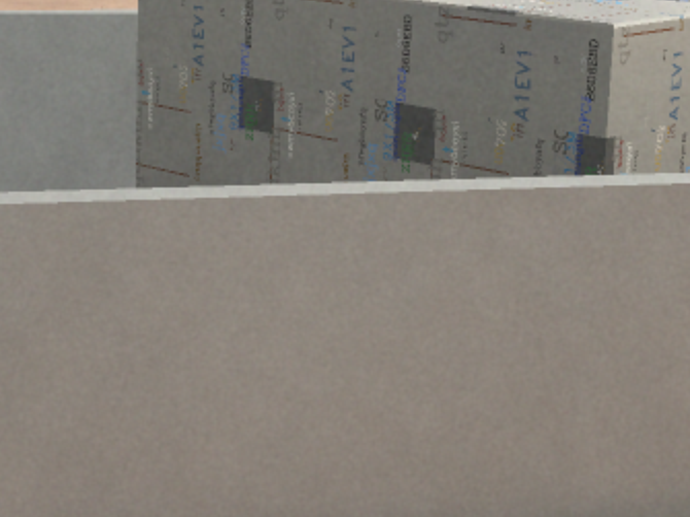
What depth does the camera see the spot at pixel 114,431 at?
Roughly 35.9 centimetres.
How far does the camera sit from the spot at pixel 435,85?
Roughly 45.8 centimetres.
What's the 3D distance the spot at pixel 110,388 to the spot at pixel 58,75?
Roughly 29.2 centimetres.
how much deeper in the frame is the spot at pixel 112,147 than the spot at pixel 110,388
Roughly 28.5 centimetres.
